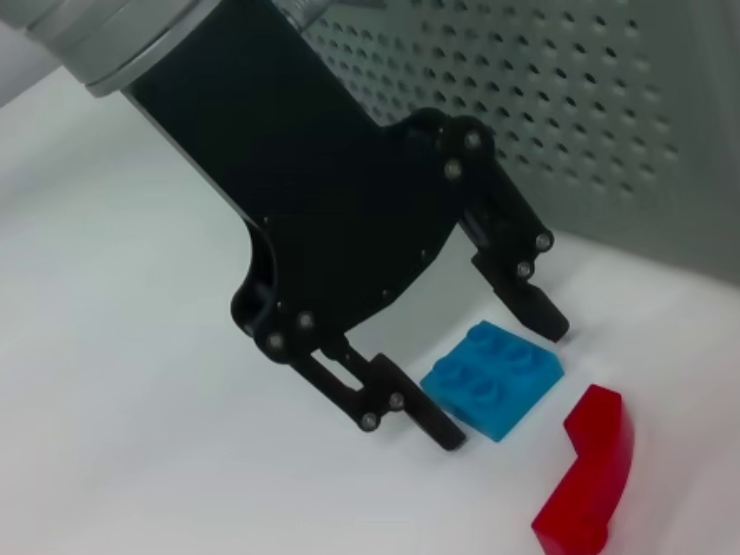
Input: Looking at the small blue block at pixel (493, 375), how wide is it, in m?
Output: Roughly 0.031 m.
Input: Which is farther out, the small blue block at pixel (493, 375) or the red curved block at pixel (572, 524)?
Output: The small blue block lies farther out.
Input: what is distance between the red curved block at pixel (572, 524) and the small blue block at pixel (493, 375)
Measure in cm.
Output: About 6.0 cm.
